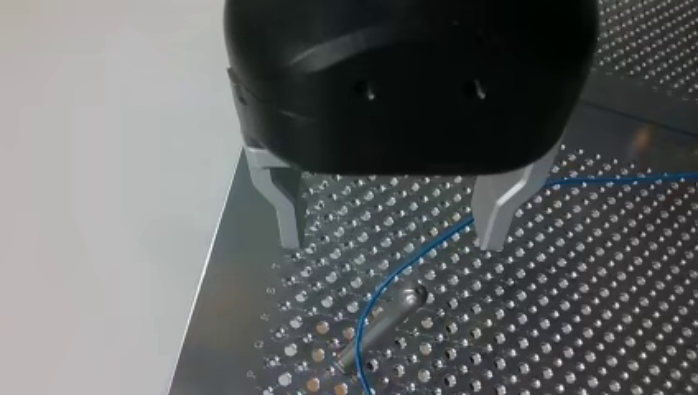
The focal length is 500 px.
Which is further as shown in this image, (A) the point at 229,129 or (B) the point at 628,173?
(B) the point at 628,173

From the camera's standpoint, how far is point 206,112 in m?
0.436

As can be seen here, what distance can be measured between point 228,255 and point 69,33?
249 mm

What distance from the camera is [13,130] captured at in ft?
1.260

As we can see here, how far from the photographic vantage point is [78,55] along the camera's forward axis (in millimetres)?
429

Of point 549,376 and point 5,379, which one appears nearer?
point 5,379

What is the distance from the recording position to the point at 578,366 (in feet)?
1.336

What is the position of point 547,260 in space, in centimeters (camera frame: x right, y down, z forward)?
(17.0, 4.2, 44.2)

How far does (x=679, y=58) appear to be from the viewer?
2.052 feet

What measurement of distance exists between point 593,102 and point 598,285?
219mm

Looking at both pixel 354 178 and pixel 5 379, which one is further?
pixel 354 178

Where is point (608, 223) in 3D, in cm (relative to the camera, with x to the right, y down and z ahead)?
(24.1, 0.9, 47.8)

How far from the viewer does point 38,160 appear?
378 millimetres

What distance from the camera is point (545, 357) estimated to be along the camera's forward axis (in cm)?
40.0

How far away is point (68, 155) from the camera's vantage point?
1.266 ft

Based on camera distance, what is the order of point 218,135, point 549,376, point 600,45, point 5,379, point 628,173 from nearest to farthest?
1. point 5,379
2. point 549,376
3. point 218,135
4. point 628,173
5. point 600,45

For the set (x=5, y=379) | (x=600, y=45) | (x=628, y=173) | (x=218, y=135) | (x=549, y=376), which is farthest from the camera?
(x=600, y=45)

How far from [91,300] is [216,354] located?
3.64 inches

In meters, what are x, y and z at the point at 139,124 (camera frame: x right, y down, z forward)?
(-0.178, -0.073, 0.414)

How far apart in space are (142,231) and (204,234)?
0.044 meters

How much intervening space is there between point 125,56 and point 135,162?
0.111m

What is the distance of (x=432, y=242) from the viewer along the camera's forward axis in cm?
41.5

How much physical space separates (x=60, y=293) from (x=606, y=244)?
17.88 inches
